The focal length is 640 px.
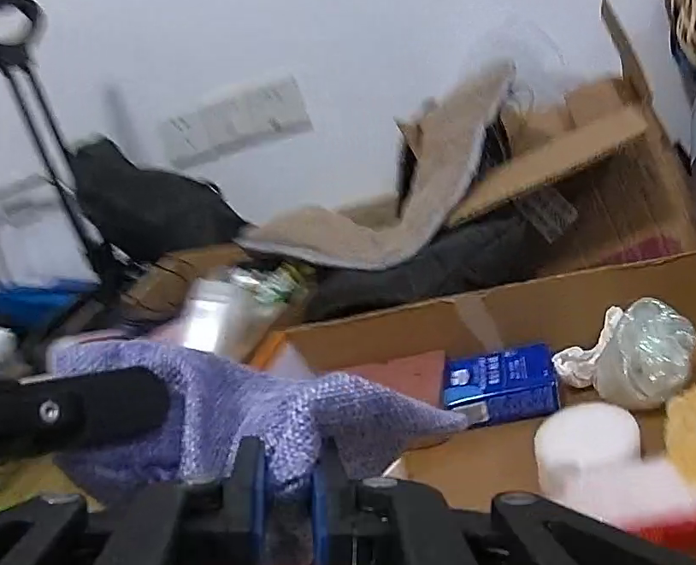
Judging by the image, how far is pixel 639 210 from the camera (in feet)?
1.755

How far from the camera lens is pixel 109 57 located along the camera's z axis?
996 mm

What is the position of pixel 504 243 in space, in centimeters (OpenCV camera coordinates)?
(11.6, -2.9, 46.5)

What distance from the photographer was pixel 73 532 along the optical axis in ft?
0.259

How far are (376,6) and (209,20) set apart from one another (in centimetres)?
26.7

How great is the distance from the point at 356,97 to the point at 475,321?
60.5cm

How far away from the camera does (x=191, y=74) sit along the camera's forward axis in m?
0.985

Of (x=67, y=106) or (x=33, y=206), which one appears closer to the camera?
(x=67, y=106)

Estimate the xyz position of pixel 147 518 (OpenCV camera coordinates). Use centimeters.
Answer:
(-2.8, 3.3, 8.2)

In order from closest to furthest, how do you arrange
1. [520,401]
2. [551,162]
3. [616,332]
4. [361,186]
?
[616,332], [520,401], [551,162], [361,186]

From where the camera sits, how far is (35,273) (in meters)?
1.214

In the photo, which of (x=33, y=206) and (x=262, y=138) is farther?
(x=33, y=206)

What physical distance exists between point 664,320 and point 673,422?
80mm

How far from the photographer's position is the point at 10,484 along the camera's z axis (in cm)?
51.3

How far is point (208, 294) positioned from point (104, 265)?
1.510 feet

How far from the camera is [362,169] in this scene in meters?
1.000

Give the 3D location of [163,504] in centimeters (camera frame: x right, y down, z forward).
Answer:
(-2.7, 3.3, 8.7)

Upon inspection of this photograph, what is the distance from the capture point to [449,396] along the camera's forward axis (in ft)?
1.325

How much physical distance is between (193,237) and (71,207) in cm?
19.5

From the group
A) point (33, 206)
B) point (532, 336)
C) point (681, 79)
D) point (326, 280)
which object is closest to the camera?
point (532, 336)

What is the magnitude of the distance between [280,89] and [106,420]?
0.891 metres

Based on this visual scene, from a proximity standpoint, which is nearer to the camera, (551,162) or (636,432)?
(636,432)

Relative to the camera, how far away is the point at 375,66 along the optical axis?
925 mm
